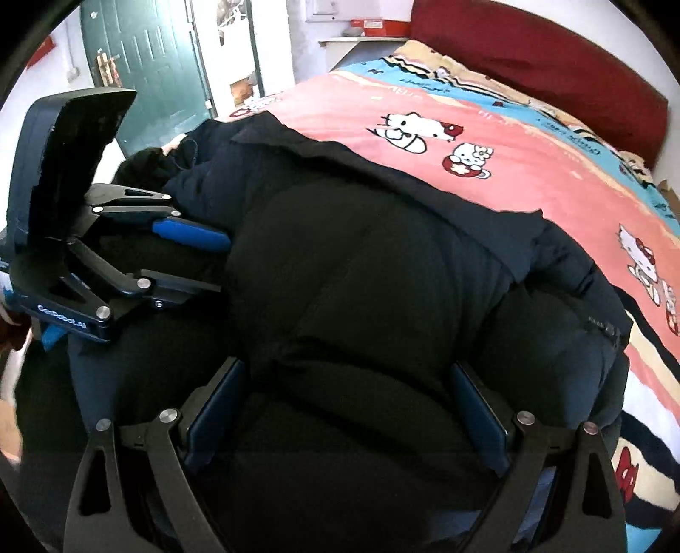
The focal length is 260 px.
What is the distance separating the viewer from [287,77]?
37.30 inches

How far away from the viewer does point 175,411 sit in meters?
0.066

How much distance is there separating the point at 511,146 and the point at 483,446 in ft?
1.975

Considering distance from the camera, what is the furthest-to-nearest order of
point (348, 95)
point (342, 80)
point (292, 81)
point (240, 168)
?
point (292, 81) → point (342, 80) → point (348, 95) → point (240, 168)

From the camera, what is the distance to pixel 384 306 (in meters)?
0.110

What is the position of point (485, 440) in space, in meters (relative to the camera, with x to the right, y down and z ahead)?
(0.047, 0.050, 0.068)

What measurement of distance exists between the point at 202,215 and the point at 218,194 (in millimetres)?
20

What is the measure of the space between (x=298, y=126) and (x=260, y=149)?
13.12 inches

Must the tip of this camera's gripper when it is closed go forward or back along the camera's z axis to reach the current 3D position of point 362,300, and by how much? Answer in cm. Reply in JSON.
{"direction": "back", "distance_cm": 1.9}

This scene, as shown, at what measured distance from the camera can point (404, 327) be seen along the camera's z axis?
0.107 meters

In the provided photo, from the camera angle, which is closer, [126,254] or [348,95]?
[126,254]

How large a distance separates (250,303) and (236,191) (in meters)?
0.094

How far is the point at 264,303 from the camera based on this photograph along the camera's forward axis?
4.81 inches

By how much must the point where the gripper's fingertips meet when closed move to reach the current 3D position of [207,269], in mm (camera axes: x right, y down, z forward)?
(-93, -51, 27)

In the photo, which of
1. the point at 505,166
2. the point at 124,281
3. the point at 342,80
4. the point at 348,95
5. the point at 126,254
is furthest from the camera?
the point at 342,80

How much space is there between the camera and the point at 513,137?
0.457 metres

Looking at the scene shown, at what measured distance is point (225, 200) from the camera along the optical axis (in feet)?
0.554

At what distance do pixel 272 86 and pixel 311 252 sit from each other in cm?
143.0

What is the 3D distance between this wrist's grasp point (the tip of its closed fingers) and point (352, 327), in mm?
33

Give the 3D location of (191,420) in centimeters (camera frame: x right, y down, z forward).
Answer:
(-4.8, 4.0, 6.4)

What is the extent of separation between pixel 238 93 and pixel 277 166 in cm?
282.8

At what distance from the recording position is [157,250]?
0.141 metres

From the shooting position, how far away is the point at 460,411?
90mm

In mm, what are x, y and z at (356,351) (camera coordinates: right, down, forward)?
(4, 23, 100)

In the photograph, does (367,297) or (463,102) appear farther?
(463,102)

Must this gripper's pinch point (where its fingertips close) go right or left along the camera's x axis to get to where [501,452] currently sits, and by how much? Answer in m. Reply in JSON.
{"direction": "right", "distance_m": 0.046}

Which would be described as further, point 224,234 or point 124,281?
point 224,234
